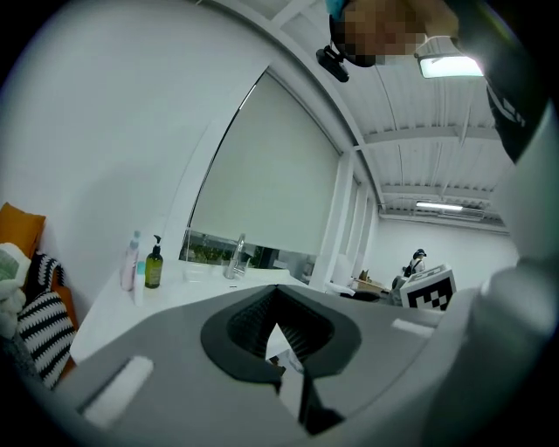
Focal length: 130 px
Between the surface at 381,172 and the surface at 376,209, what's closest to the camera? The surface at 381,172
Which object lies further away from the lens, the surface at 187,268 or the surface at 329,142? The surface at 329,142
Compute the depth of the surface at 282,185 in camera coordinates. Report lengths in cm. 113 centimeters
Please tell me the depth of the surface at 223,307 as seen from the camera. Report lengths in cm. 7 centimeters
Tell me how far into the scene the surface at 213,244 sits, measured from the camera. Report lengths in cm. 86 centimeters
